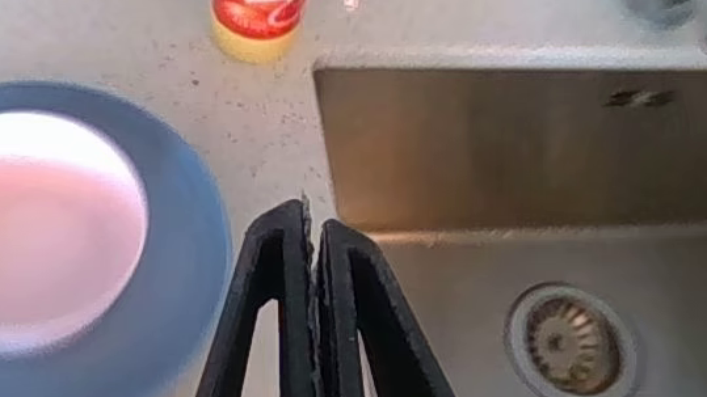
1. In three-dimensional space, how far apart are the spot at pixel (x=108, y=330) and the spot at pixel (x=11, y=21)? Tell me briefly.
Estimated: 22.5 cm.
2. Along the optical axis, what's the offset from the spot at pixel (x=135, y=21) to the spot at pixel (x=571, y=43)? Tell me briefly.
Something like 8.1 cm.
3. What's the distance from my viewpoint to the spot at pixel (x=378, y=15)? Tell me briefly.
Approximately 58.8 cm.
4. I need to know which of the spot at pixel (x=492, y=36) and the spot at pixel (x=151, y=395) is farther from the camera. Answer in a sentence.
I think the spot at pixel (x=492, y=36).
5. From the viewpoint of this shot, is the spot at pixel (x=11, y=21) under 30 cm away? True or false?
false
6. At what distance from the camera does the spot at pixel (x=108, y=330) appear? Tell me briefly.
About 39.7 cm.
